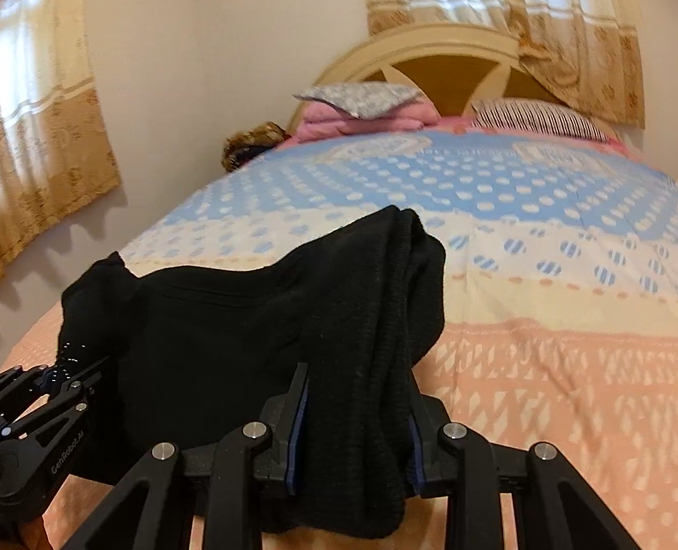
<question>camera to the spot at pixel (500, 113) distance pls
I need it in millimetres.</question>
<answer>1047</answer>
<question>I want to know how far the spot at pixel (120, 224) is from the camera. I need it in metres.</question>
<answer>1.232</answer>
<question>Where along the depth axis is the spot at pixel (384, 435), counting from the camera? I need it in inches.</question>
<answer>3.3</answer>
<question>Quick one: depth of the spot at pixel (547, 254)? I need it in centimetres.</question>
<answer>29.5</answer>
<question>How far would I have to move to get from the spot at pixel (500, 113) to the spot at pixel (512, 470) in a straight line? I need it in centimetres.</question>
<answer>138.1</answer>
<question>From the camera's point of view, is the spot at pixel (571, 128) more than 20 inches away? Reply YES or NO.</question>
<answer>YES</answer>
